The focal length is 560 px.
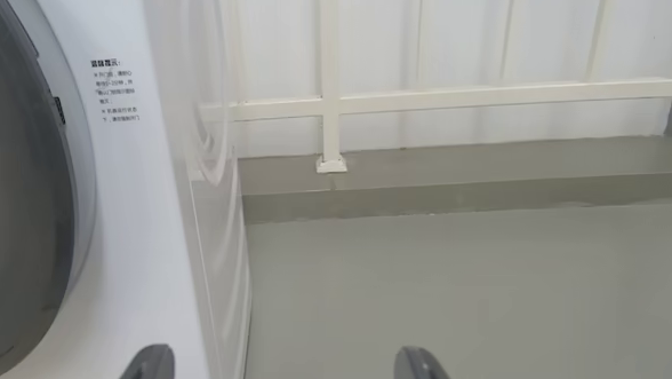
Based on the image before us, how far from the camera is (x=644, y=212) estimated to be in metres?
1.360

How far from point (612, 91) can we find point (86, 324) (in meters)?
1.326

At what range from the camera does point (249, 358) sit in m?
0.869

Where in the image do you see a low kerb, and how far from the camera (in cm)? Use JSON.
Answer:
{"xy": [568, 170], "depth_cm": 141.0}

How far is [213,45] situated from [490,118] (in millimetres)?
1003

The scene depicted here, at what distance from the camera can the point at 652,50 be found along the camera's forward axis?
1477mm

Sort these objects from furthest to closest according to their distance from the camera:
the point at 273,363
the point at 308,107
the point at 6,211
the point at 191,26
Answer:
the point at 308,107
the point at 273,363
the point at 191,26
the point at 6,211

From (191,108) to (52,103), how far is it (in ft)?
0.621

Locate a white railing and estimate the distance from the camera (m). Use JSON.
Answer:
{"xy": [568, 92], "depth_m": 1.432}

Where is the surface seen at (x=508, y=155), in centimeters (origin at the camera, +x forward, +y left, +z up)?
(151.7, -42.1, 7.7)

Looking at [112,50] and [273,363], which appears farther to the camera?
[273,363]

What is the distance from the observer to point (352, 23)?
4.600 ft

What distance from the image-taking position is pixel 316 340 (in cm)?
91.4

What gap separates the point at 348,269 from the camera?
1.141 meters

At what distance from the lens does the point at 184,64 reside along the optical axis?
552 millimetres

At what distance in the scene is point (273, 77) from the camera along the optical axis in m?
1.422

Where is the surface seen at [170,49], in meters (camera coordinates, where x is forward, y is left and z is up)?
(0.488, 0.139, 0.114)

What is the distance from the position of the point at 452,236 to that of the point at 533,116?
49.4 centimetres

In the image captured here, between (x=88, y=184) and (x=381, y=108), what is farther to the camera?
(x=381, y=108)
